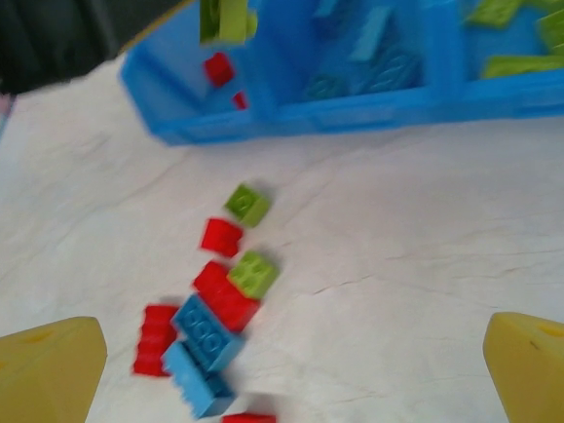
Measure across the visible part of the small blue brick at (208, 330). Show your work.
True size ≈ 3.5 cm
Edge pixels: (190, 349), (219, 320)
Size in pixels = √((219 - 190)² + (349 - 320)²) = 41 px
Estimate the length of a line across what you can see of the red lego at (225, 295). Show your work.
True size ≈ 3.0 cm
Edge pixels: (211, 310), (235, 286)
Size in pixels = √((235 - 211)² + (310 - 286)²) = 34 px
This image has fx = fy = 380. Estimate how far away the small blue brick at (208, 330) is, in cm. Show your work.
Depth = focal length × true size / size in pixels = 380 × 3.5 / 41 = 32.4 cm
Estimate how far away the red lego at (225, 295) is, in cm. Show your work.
Depth = focal length × true size / size in pixels = 380 × 3.0 / 34 = 33.5 cm
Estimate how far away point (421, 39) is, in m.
0.37
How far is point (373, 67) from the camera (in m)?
0.35
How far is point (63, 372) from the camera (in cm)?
7.9
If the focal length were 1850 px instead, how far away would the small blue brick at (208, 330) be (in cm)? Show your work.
Depth = focal length × true size / size in pixels = 1850 × 3.5 / 41 = 157.9 cm
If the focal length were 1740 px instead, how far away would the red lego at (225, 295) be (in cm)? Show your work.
Depth = focal length × true size / size in pixels = 1740 × 3.0 / 34 = 153.5 cm
